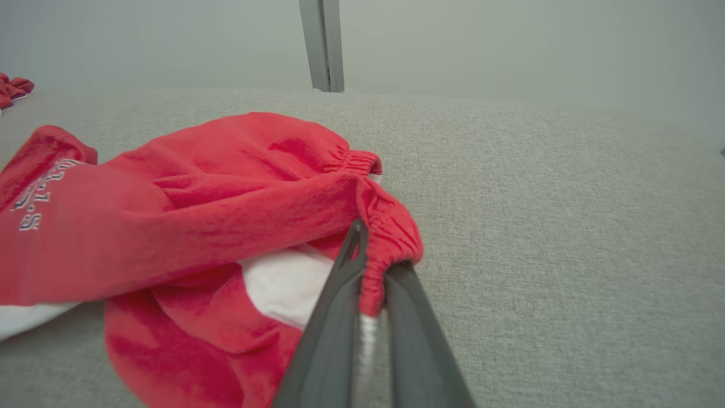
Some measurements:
Query: distance the surface at (615, 195) and the surface at (584, 152)
A rough figure will do.
Result: 2 inches.
Query: Is the surface at (247, 149) further away from the camera than the surface at (504, 194)?
Result: Nope.
Query: Could you check if the surface at (615, 195) is closer to the camera than 6 inches?
Result: Nope.
Query: Quick one: the surface at (496, 313) or the surface at (584, 152), which is farther out from the camera?
Result: The surface at (584, 152).
Query: What is the direct line distance between the surface at (496, 313) and the surface at (250, 185)? A rough figure will do.
Result: 6 inches.
